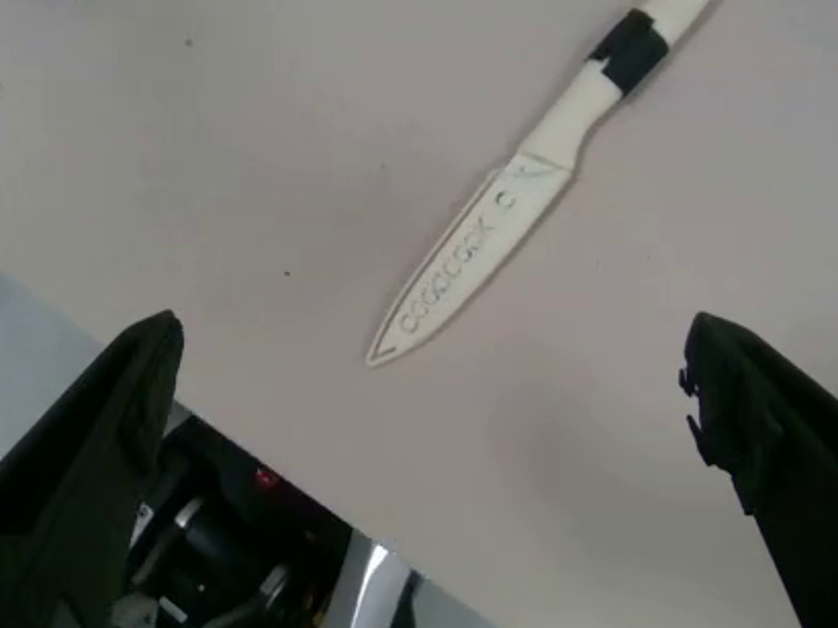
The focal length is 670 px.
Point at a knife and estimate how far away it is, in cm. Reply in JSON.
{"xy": [522, 187], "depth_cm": 25.9}
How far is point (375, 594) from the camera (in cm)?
26.3
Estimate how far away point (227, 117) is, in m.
0.288
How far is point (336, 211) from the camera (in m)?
0.275
